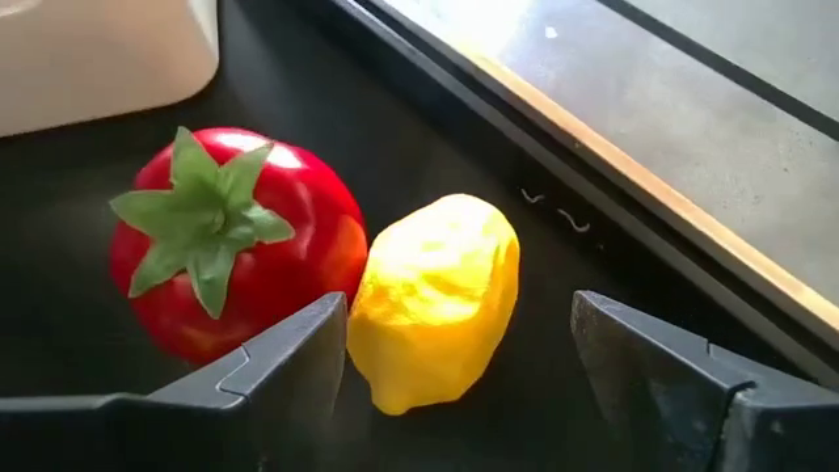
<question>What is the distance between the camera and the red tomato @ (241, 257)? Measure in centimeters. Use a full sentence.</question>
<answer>The red tomato @ (241, 257) lies at roughly 10.5 centimeters from the camera.</answer>
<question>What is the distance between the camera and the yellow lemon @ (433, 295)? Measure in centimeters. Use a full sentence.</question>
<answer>The yellow lemon @ (433, 295) lies at roughly 11.5 centimeters from the camera.</answer>
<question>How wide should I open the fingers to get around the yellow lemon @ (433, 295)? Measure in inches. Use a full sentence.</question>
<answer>The yellow lemon @ (433, 295) measures 1.8 inches across.</answer>
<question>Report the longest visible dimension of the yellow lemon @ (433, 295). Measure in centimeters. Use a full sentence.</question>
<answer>Taking its longest dimension, the yellow lemon @ (433, 295) measures about 7.1 centimeters.</answer>
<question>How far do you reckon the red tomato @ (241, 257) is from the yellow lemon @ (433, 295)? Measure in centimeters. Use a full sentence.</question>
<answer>In the real scene, the red tomato @ (241, 257) and the yellow lemon @ (433, 295) are separated by 5.0 centimeters, point to point.</answer>
